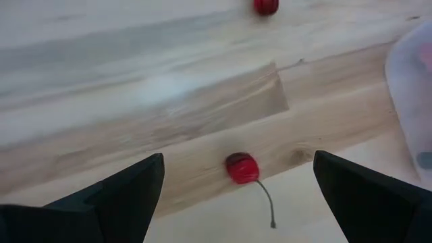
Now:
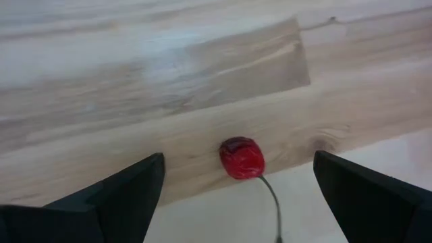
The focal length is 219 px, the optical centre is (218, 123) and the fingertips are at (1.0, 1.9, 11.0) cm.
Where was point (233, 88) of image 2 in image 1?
[232, 117]
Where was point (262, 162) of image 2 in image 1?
[257, 169]
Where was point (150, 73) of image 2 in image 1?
[171, 110]
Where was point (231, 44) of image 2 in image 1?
[228, 84]
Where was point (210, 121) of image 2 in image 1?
[217, 142]
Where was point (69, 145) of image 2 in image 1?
[115, 166]
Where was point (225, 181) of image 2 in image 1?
[230, 186]
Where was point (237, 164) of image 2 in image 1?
[239, 172]
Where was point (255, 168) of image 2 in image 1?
[252, 174]
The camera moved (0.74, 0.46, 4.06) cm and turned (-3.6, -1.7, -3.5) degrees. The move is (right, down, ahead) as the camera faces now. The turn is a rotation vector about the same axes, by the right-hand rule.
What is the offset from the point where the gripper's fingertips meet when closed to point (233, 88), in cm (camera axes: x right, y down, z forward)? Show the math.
Same point in image 1: (232, 117)
Lens distortion: small
Corrected for the turn = (232, 117) rotated by (3.6, 1.7, 3.5) degrees = (239, 104)
Disparity in y = 104 - 88 = 16 px
Pixels from centre = 104 - 123 = -19 px
Depth = (focal length × move down - pixels from centre × move ahead) / disparity = (219 × 0.46 - (-19) × 4.06) / 16 = (100.74 - (-77.14)) / 16 = 177.88 / 16 = 11.1 cm
Right of the camera = (x - centre x) × depth / focal length = (233 - 218) × 11.1 / 219 = 0.8 cm
Down from the camera = (y - centre y) × depth / focal length = (88 - 123) × 11.1 / 219 = -1.8 cm
From the fingertips = (right, down, depth) - fingertips = (0.8, -1.8, 11.1) - (1.0, 1.9, 11.0) = (-0.2, -3.7, 0.1) cm
Between the fingers? no
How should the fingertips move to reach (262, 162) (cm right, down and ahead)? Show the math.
Same point in image 1: (257, 169)
Lens distortion: small
Corrected for the turn = (257, 169) rotated by (3.6, 1.7, 3.5) degrees = (261, 157)
Disparity in y = 157 - 162 = -5 px, too small to triangulate
Depth by eye ≈ 10.6 cm
Right of the camera = (x - centre x) × depth / focal length = (262 - 218) × 10.6 / 219 = 2.1 cm
Down from the camera = (y - centre y) × depth / focal length = (162 - 123) × 10.6 / 219 = 1.9 cm
From the fingertips = (right, down, depth) - fingertips = (2.1, 1.9, 10.6) - (1.0, 1.9, 11.0) = (1.1, 0.0, -0.4) cm
Between the fingers? yes
